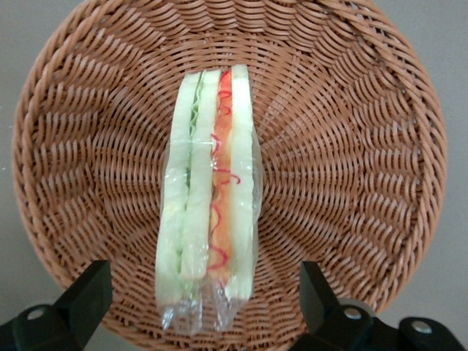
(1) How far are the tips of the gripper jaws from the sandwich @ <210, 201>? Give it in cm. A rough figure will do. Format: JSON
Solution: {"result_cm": 3}
